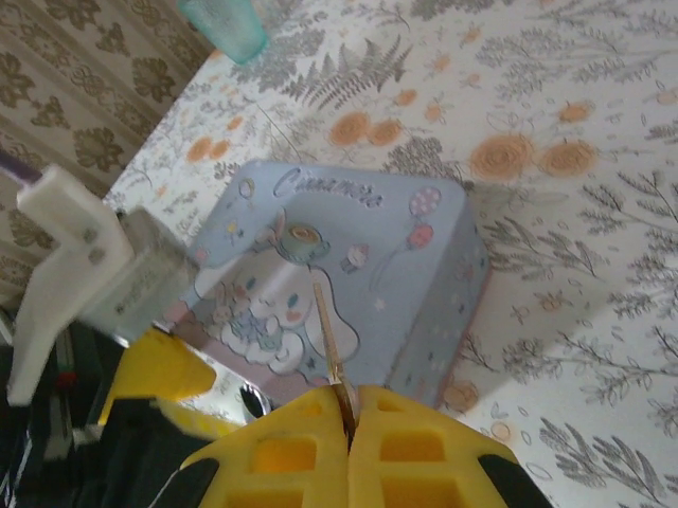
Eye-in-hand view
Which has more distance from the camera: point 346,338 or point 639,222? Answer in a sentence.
Comparing point 346,338 and point 639,222, the more distant object is point 639,222.

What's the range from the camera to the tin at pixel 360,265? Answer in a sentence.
The distance between the lens and the tin at pixel 360,265 is 20.2 centimeters.

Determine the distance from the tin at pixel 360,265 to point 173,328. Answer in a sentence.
Taking depth into account, the tin at pixel 360,265 and point 173,328 are 12.5 centimeters apart.

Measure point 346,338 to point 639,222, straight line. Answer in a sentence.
The Euclidean distance from point 346,338 to point 639,222 measures 17.0 centimeters.

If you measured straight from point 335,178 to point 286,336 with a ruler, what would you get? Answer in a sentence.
Point 335,178 and point 286,336 sit about 9.4 centimeters from each other.

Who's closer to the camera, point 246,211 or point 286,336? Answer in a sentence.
When point 246,211 and point 286,336 are compared by distance to the camera, the closer is point 286,336.

